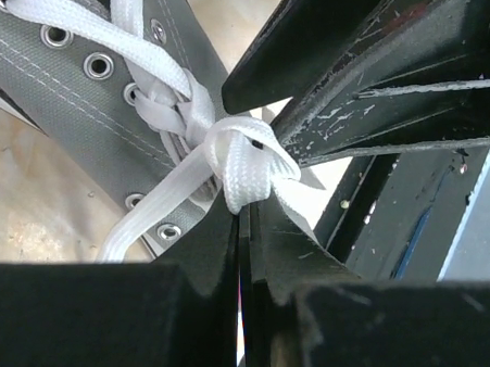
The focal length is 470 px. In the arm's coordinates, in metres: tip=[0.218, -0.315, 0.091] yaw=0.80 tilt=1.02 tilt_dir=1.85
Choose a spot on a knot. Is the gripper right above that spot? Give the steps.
Knot: at (251, 167)
Going straight down, the gripper lands at: (137, 164)
Error right in the image ~ -0.013 m, ignoring height (the point only appears right of the landing spot because of the viewpoint)
Error up in the image ~ 0.009 m
Image right, in the arm's axes = (cos(yaw), sin(yaw)) = (cos(0.80), sin(0.80)) = (0.697, 0.717)
Image up, in the arm's axes = (-sin(yaw), cos(yaw)) = (-0.717, 0.697)
Move = error right * image right + error up * image up = -0.013 * (0.697, 0.717) + 0.009 * (-0.717, 0.697) = (-0.016, -0.003) m
New position = tip + move = (0.218, -0.315) + (-0.016, -0.003) = (0.202, -0.318) m
Distance to move = sqrt((-0.016)**2 + (-0.003)**2) = 0.016 m
Lined up (within 0.02 m)? 0.016 < 0.02, so yes
